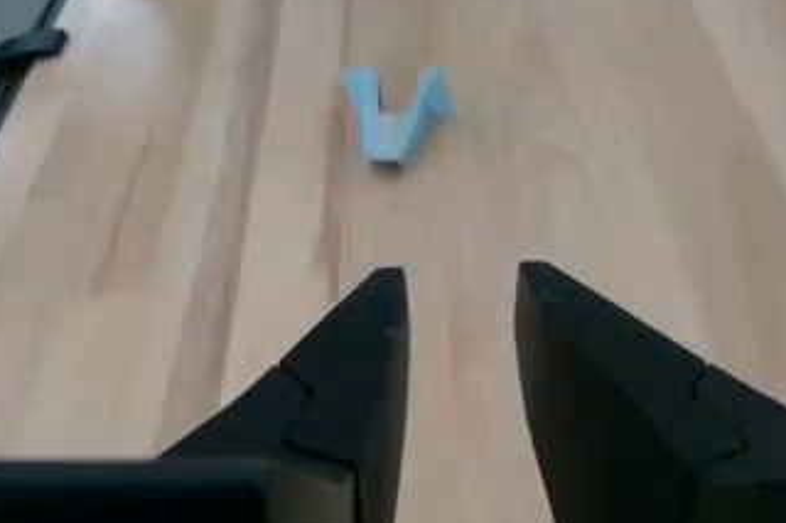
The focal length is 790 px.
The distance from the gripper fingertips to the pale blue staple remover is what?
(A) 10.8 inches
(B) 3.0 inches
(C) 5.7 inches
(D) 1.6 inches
A

